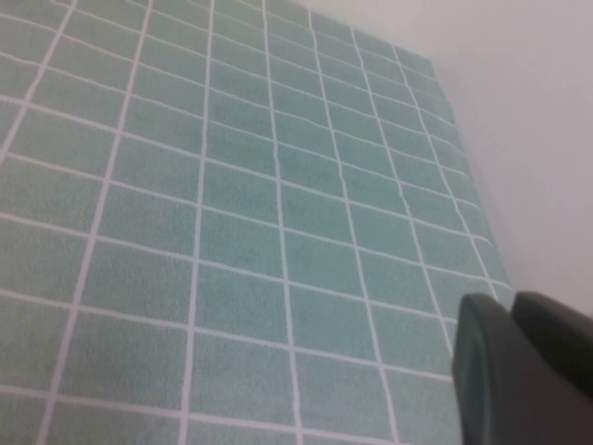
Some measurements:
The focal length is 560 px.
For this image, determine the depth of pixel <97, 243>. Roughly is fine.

25 centimetres

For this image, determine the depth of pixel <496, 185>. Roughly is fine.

56 centimetres

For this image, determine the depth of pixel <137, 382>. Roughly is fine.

22 centimetres

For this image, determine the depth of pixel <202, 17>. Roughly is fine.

46 centimetres

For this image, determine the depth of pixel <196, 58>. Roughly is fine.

41 centimetres

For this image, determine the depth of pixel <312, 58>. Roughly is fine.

51 centimetres

